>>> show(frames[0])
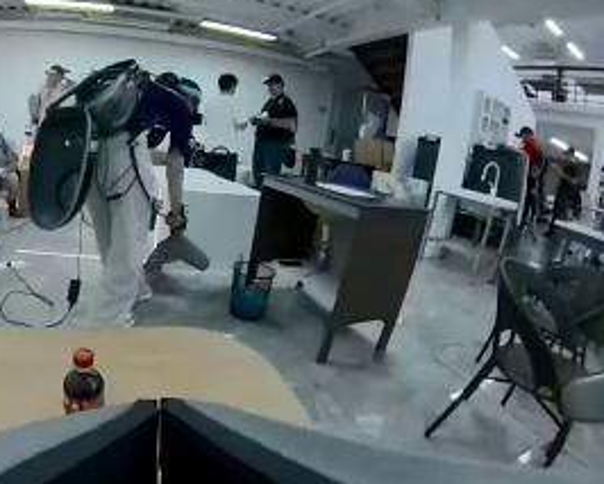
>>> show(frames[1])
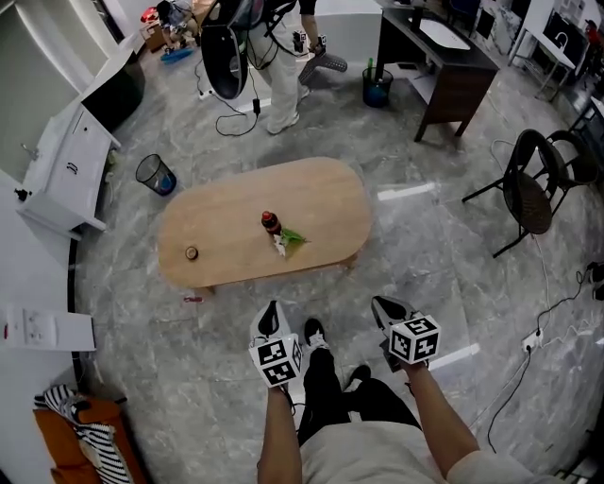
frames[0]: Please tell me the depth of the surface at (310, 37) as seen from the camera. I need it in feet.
Looks like 16.4 feet.
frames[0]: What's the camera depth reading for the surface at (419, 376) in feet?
Its depth is about 5.6 feet.
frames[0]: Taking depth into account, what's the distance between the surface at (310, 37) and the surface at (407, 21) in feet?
Somewhere around 5.1 feet.
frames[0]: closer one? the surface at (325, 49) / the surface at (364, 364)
Should be the surface at (364, 364).
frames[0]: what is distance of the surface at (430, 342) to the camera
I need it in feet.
Roughly 6.9 feet from the viewpoint.
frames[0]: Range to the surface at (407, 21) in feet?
About 13.4 feet.
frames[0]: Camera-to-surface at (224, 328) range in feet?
It's about 5.6 feet away.
